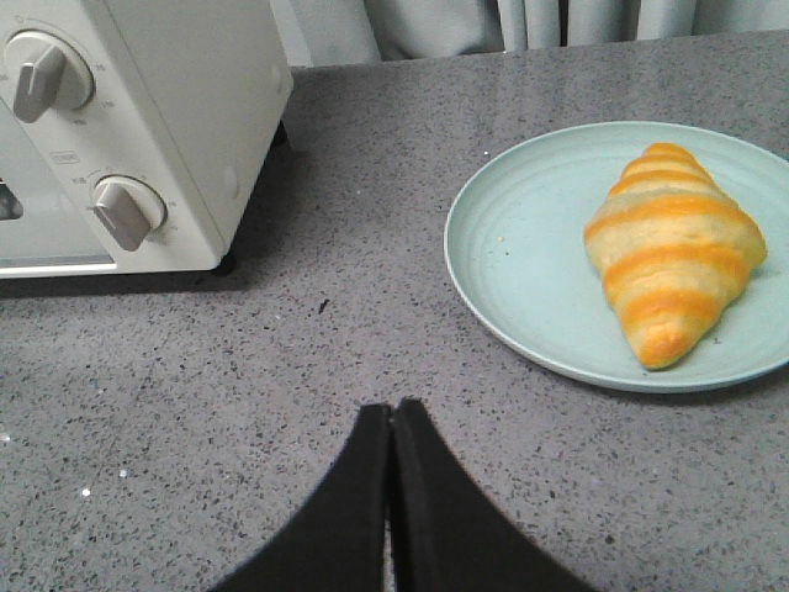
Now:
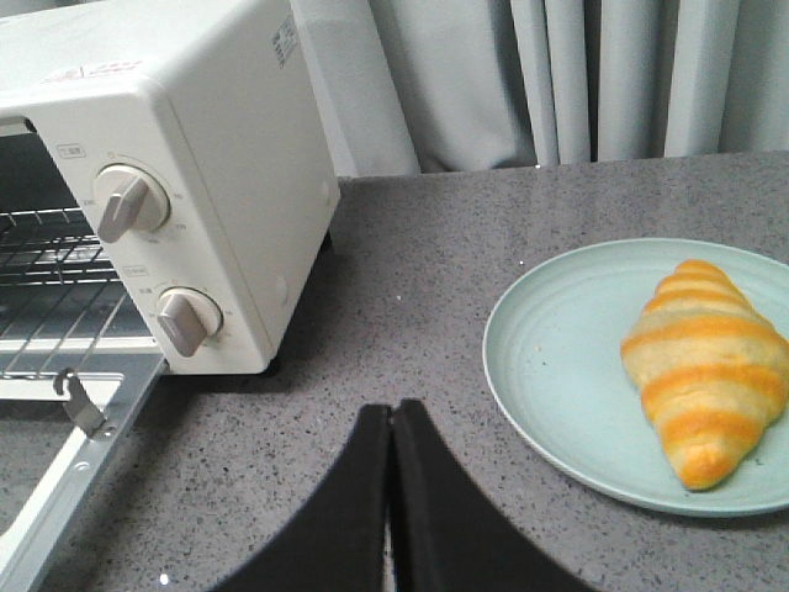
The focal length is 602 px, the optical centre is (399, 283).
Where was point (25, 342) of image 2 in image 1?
out of view
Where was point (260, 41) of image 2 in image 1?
out of view
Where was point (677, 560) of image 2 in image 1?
[633, 435]
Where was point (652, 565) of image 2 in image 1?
[609, 441]
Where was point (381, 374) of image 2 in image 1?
[341, 269]
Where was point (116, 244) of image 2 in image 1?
[37, 125]
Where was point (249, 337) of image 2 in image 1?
[197, 230]
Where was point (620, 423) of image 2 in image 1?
[582, 308]
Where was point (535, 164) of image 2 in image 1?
[502, 50]
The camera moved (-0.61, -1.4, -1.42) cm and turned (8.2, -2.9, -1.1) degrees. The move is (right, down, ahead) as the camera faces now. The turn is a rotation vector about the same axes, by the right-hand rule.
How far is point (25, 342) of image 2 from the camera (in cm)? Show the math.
Same point in image 1: out of view, so can't triangulate
Depth by eye ≈ 42.1 cm
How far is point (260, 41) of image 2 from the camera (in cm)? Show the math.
Same point in image 1: out of view, so can't triangulate
Depth by eye ≈ 37.3 cm
